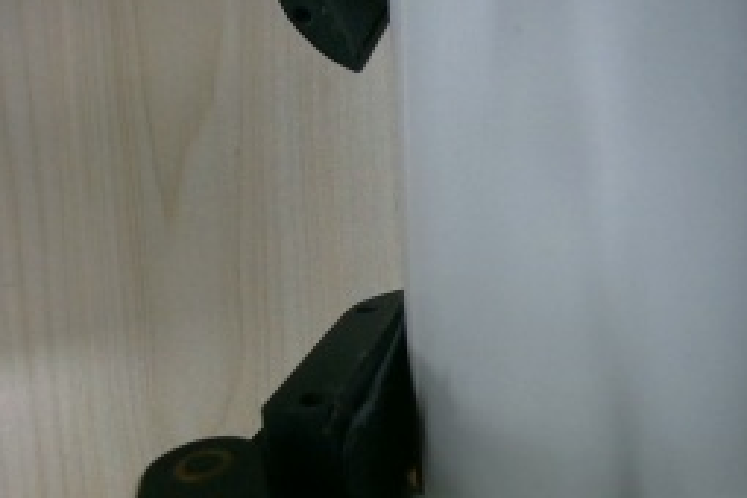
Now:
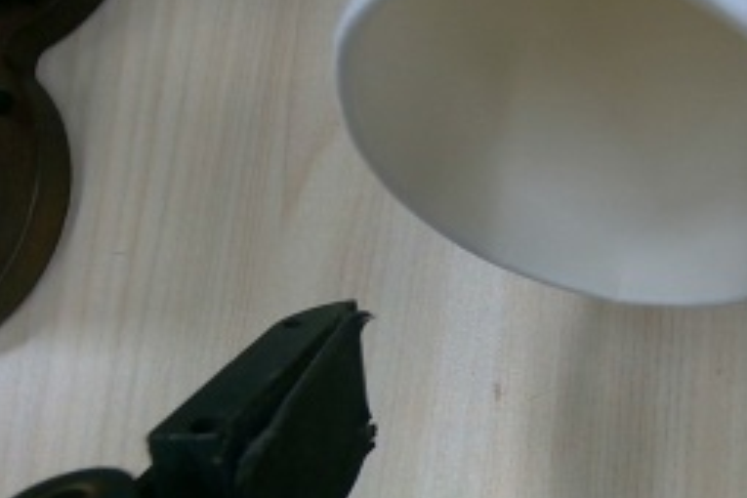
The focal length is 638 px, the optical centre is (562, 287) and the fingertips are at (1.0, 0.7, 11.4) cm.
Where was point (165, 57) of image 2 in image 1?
out of view
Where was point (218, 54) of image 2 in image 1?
[56, 55]
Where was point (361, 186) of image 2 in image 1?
[239, 177]
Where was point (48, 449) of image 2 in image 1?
out of view
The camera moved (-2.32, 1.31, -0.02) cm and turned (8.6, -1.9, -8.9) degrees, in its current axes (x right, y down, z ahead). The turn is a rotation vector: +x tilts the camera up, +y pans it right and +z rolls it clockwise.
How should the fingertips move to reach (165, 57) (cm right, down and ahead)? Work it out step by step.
Same point in image 1: out of view, so can't triangulate
Depth ~ 20.5 cm
Right of the camera ~ -12.9 cm
Down from the camera ~ -7.5 cm
From the fingertips = (right, down, depth) - fingertips = (-12.9, -7.5, 20.5) - (1.0, 0.7, 11.4) = (-13.9, -8.2, 9.1) cm
Between the fingers? no
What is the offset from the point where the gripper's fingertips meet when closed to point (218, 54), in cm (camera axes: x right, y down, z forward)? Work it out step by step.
Same point in image 1: (56, 55)
Lens distortion: small
Corrected for the turn = (56, 55) rotated by (-8.6, 1.9, 8.9) degrees = (144, 95)
Disparity in x = 144 - 218 = -74 px
Pixels from centre = 144 - 562 = -418 px
Depth = (focal length * move right - pixels from centre * move ahead) / disparity = (638 * (-2.32) - (-418) * (-0.02)) / (-74) = (-1480.16 - 8.36) / (-74) = -1488.52 / (-74) = 20.1 cm
Right of the camera ~ -11.0 cm
Down from the camera ~ -7.4 cm
From the fingertips = (right, down, depth) - fingertips = (-11.0, -7.4, 20.1) - (1.0, 0.7, 11.4) = (-12.0, -8.1, 8.7) cm
Between the fingers? no
